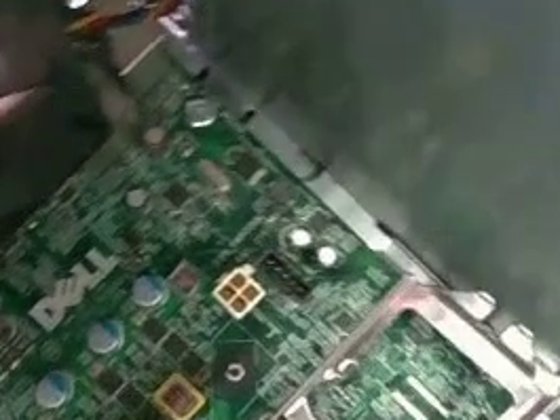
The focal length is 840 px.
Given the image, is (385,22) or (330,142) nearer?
(385,22)

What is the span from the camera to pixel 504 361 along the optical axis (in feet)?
0.72

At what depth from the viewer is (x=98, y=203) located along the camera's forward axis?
0.734 ft

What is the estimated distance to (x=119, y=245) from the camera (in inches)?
8.78

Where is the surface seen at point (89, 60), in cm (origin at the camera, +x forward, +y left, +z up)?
(19.7, 4.5, 3.5)

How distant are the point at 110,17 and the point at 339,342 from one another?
0.10m

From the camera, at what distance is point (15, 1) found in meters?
0.10

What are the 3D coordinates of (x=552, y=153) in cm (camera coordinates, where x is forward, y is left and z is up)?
(12.8, -4.1, 0.8)

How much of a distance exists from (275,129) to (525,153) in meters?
0.11

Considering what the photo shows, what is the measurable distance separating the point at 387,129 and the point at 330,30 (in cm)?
2.8

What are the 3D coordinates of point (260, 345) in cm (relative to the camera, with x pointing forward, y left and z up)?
(22.2, 0.5, -3.6)

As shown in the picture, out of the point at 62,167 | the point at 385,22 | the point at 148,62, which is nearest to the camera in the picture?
the point at 385,22

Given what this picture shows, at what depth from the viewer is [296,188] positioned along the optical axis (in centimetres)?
23.0

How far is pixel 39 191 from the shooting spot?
16.8 cm

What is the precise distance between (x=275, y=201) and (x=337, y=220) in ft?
0.06

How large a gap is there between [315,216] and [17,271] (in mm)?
81

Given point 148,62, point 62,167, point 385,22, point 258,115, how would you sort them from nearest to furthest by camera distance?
point 385,22
point 62,167
point 148,62
point 258,115

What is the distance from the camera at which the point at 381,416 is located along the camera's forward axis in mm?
223

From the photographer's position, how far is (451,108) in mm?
144

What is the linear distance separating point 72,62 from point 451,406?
5.47 inches

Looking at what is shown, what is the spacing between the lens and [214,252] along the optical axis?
0.737 ft

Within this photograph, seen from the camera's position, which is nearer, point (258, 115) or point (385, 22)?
point (385, 22)

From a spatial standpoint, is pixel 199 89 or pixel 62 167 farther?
pixel 199 89
